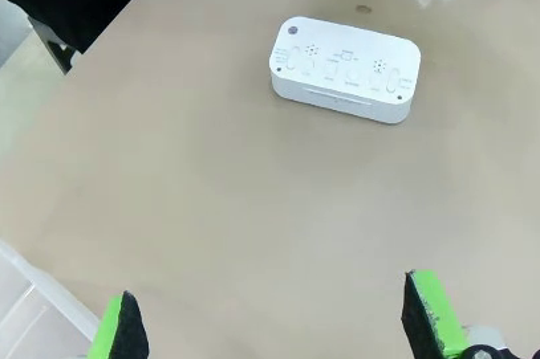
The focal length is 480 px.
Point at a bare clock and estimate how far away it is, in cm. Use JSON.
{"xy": [344, 69], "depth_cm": 42.4}
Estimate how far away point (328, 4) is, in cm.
50.2
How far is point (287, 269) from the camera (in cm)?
42.2
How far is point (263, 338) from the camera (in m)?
0.406
